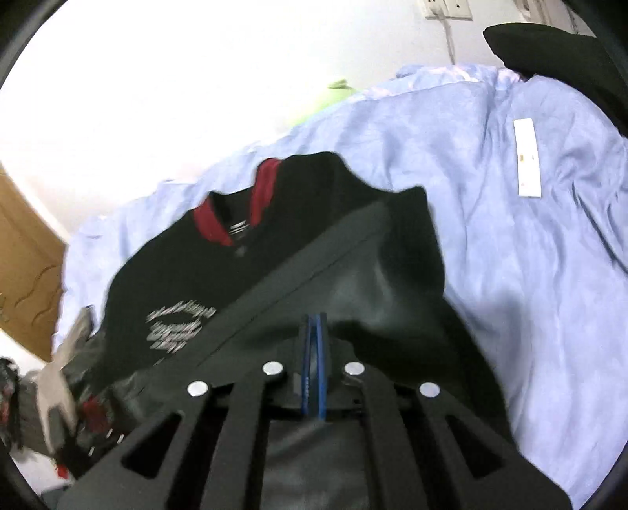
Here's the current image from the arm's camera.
jacket (x, y) = [188, 283]
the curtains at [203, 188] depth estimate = can't see any curtains
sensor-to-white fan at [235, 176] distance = no white fan in this image
